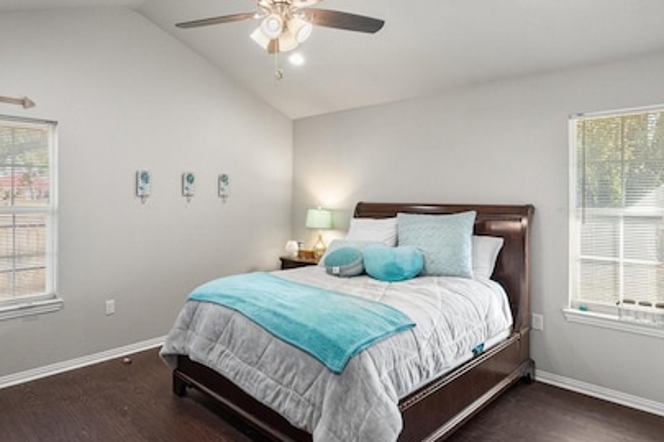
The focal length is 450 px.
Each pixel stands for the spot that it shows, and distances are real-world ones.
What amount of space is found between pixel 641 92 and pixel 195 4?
3212mm

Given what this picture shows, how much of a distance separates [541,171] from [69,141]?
12.0 feet

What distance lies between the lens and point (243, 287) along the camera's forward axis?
9.55 feet

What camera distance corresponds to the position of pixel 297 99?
15.5 feet

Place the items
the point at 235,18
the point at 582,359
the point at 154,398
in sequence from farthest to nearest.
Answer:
1. the point at 582,359
2. the point at 154,398
3. the point at 235,18

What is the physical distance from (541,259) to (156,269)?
318cm

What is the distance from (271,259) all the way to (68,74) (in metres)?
2.85

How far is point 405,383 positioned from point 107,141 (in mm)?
2922

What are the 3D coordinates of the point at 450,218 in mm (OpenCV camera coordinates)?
(889, -31, 3724)

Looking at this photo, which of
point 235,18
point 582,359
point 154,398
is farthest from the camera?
point 582,359

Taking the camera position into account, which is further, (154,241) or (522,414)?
(154,241)

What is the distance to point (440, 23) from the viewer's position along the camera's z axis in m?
3.21

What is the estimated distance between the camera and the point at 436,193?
420cm

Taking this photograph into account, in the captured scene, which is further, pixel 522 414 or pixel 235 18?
pixel 522 414

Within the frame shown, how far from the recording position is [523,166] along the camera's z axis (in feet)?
12.3

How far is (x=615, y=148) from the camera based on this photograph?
3440mm

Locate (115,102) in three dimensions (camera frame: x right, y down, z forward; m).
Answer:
(-1.85, -1.02, 3.53)

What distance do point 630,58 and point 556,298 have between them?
1.74 metres

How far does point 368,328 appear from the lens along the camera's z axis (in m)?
2.26

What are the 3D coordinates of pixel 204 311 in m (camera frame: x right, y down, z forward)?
(-0.84, 0.58, 2.82)

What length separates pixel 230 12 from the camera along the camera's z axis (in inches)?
132

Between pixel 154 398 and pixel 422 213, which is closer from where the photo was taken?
pixel 154 398

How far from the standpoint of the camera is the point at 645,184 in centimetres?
336
